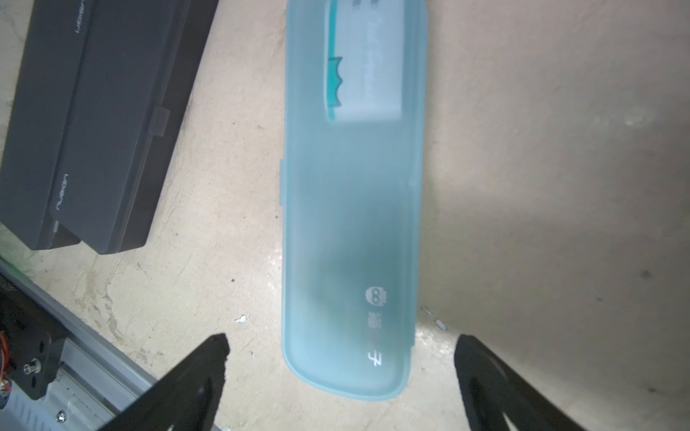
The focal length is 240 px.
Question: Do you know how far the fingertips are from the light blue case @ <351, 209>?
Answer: around 6.4 cm

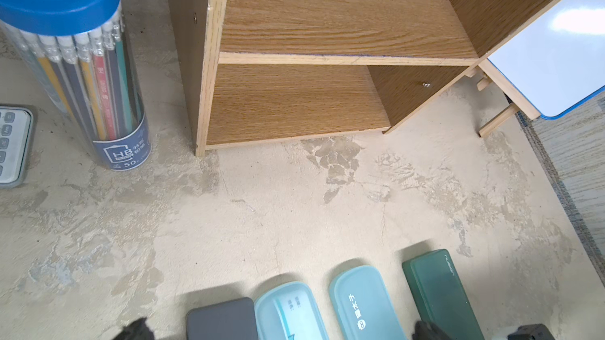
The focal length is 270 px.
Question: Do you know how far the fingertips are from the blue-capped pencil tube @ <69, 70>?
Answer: around 19.3 cm

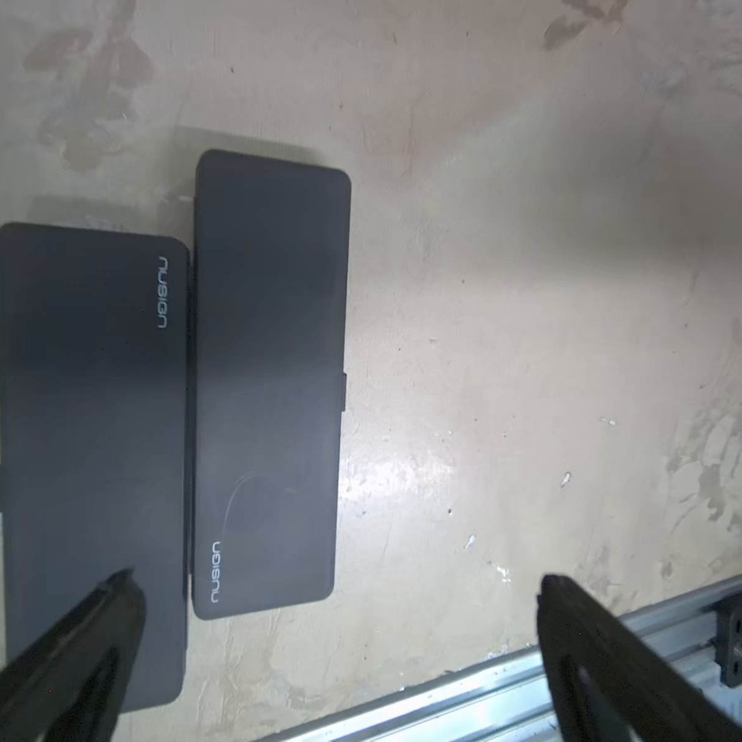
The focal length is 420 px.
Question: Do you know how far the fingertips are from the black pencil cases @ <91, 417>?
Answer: around 12.8 cm

